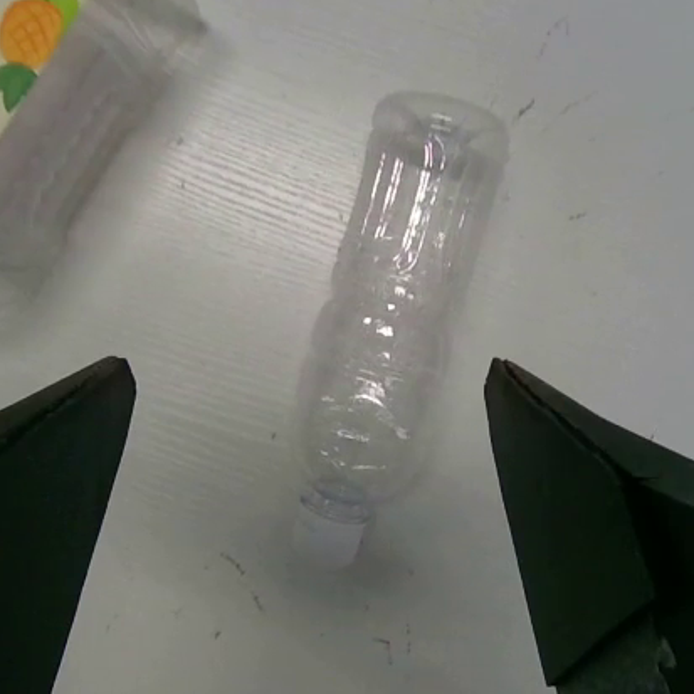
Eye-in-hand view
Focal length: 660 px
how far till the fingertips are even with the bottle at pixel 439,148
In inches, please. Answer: 7.5 in
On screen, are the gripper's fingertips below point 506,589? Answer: no
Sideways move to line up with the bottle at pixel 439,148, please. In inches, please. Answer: right 2.2 in
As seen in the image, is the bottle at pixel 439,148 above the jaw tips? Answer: yes
